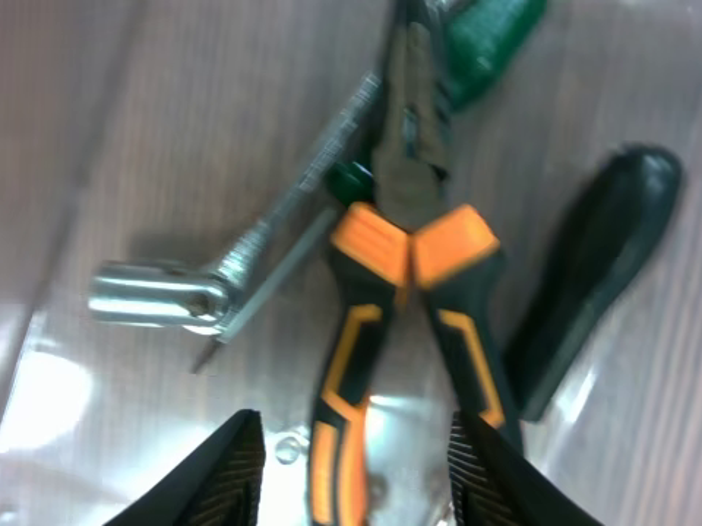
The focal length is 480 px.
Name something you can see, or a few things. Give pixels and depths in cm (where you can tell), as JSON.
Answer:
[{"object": "orange-and-black-handled pliers", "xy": [404, 278]}, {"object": "silver metal socket wrench", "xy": [176, 292], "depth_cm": 12.5}, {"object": "rounded black handle", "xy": [594, 278], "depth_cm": 12.0}, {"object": "green-handled screwdriver", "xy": [490, 29], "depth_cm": 11.6}]

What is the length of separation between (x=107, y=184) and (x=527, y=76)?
12.1cm

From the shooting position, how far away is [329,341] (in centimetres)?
14.0

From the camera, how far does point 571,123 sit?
13.5 cm

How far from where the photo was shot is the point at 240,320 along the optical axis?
13.8 cm

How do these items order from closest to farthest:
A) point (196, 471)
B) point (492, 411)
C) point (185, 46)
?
point (196, 471) < point (492, 411) < point (185, 46)

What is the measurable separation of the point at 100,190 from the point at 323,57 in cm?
7.2

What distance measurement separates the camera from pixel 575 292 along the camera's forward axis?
122mm

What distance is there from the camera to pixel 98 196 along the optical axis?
132 millimetres

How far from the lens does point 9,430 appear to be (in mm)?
139

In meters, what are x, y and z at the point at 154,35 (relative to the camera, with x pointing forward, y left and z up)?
(0.127, 0.053, 0.061)

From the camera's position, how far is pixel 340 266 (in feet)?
0.357

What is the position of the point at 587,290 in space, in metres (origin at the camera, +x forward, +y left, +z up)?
(0.121, -0.061, -0.007)

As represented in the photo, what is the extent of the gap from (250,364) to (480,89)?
0.325 feet

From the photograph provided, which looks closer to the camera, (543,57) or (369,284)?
(369,284)

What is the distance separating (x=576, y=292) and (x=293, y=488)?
0.100 meters

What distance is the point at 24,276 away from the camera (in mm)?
134

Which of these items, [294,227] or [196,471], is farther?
[294,227]
